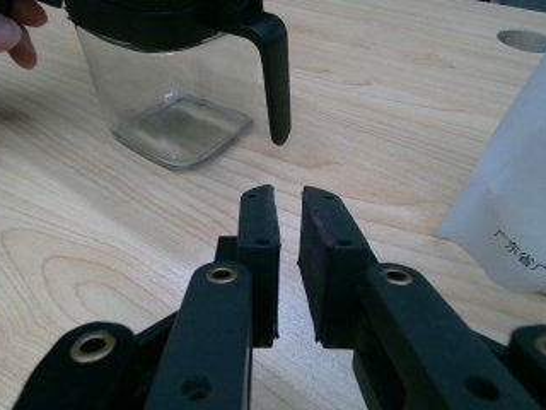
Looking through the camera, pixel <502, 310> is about 14.9 cm away.
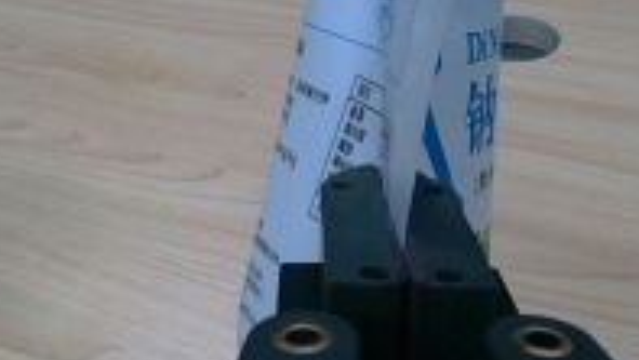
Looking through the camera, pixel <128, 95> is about 36.8 cm away.
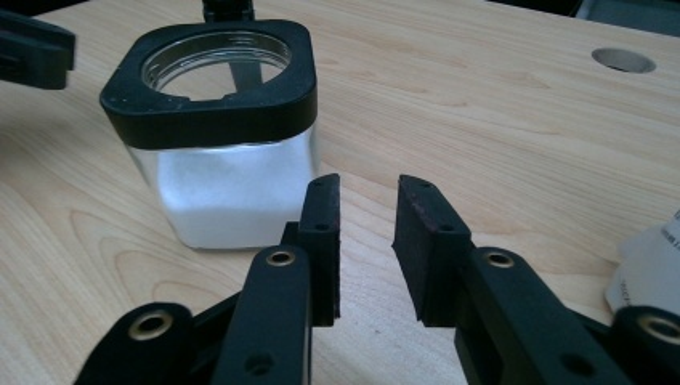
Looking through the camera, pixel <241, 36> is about 15.4 cm away.
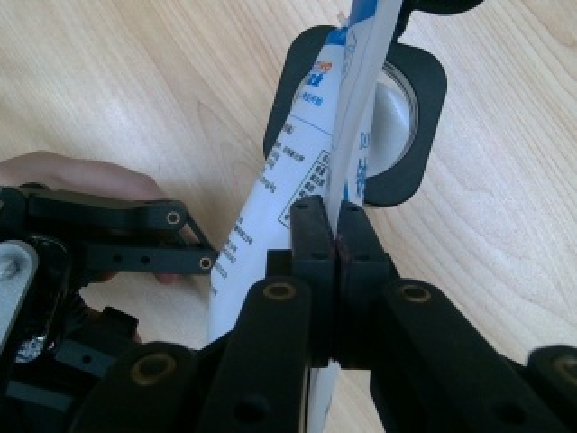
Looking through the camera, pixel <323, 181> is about 12.3 cm away.
